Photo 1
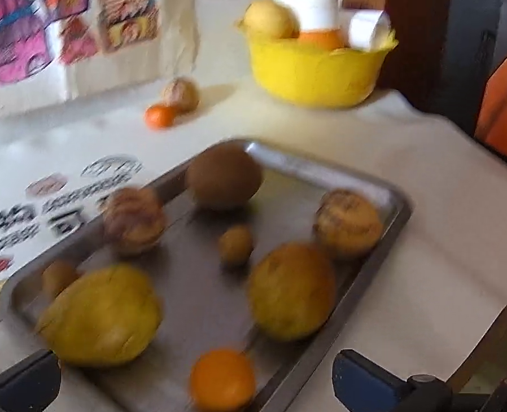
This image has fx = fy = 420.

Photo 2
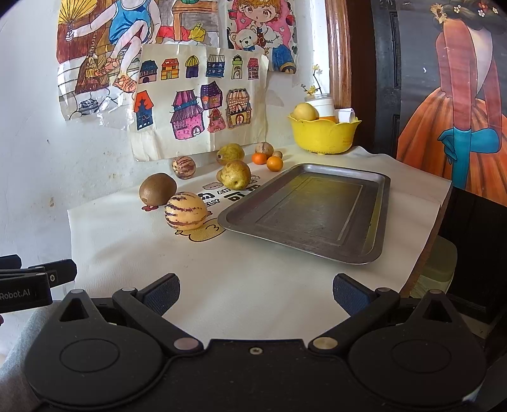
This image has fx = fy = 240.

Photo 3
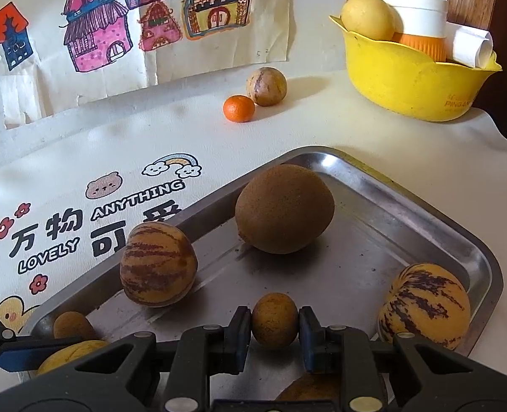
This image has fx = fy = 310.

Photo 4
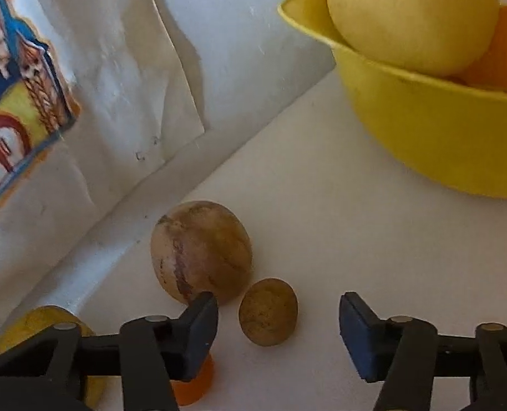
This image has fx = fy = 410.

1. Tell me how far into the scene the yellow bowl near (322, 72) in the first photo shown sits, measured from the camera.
49cm
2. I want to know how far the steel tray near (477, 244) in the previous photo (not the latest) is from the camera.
19cm
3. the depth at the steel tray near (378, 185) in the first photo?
38cm
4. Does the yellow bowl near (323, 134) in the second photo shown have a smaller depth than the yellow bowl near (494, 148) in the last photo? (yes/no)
no
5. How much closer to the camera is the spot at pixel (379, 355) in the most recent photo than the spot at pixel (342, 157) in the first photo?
36cm
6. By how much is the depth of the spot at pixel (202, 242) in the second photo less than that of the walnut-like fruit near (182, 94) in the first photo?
23cm
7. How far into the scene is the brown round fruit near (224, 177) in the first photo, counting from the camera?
34cm
